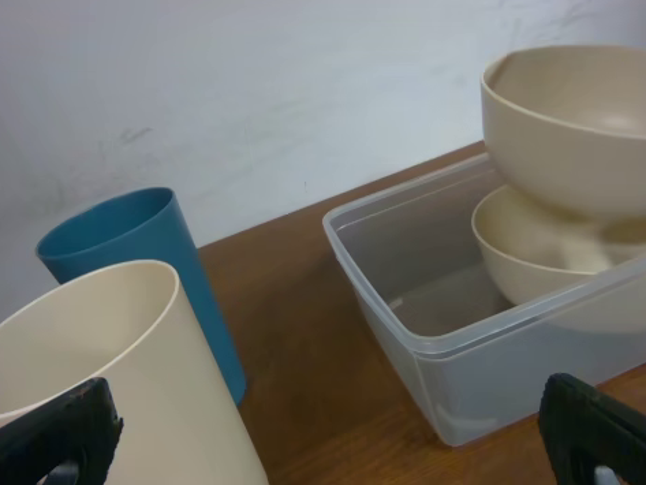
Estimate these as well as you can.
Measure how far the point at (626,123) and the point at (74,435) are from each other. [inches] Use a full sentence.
The point at (626,123) and the point at (74,435) are 15.5 in apart.

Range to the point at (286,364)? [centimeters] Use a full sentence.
Relative to the camera, the point at (286,364) sits at a depth of 37.9 cm.

